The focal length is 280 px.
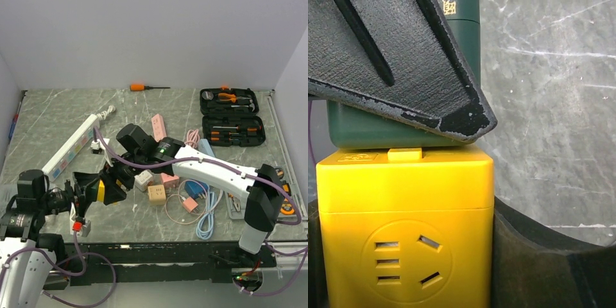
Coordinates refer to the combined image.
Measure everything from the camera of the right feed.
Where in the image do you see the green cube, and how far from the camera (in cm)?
(384, 131), 9.3 cm

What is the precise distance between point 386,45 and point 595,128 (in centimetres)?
26.1

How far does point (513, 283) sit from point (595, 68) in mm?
273

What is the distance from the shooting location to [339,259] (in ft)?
0.284

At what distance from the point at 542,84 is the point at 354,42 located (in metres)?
0.259

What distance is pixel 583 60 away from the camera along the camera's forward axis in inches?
11.70

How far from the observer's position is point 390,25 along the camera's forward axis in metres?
0.084

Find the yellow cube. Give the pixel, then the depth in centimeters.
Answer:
(406,224), 8.8 centimeters

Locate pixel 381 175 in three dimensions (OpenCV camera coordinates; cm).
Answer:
(-2.5, 0.7, 8.5)

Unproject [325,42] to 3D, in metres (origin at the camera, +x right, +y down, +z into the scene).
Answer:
(-0.042, -0.034, 0.080)

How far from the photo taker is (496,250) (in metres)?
0.094

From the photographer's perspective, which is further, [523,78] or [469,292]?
[523,78]

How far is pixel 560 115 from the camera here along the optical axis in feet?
0.999

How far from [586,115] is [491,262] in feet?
0.790

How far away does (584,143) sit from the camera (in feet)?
0.976

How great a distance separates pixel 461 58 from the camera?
0.089 metres

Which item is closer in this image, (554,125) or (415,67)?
(415,67)

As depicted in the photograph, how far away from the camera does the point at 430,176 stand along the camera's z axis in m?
0.087
